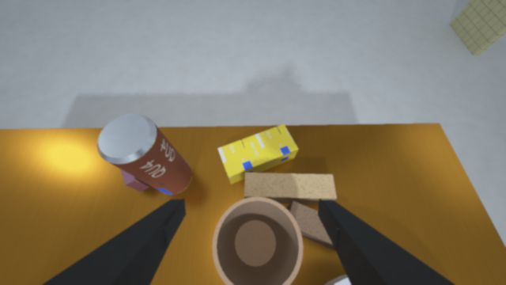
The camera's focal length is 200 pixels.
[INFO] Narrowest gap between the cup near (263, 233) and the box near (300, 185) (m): 0.014
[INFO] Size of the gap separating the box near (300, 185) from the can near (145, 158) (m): 0.081
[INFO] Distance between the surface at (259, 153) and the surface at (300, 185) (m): 0.070
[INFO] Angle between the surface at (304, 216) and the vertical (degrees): 90
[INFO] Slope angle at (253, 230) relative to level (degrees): 0
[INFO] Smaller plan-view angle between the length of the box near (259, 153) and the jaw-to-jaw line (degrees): 23
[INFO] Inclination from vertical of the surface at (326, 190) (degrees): 90
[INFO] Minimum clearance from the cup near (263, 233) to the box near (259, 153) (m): 0.050
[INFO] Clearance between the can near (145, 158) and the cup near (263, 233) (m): 0.086
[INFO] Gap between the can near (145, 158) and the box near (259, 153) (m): 0.048
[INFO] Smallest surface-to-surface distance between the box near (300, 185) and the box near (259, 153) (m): 0.005
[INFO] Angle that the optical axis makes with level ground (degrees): 63
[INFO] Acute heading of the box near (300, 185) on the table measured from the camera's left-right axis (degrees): 1
